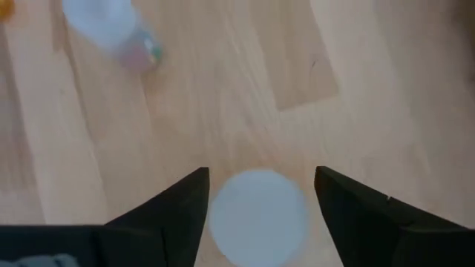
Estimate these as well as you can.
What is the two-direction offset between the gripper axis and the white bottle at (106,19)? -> To line the gripper up with the white bottle at (106,19) in its own frame, it should move 3.1 in left and 2.7 in up.
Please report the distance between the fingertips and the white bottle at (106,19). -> The fingertips are 4.4 in from the white bottle at (106,19).
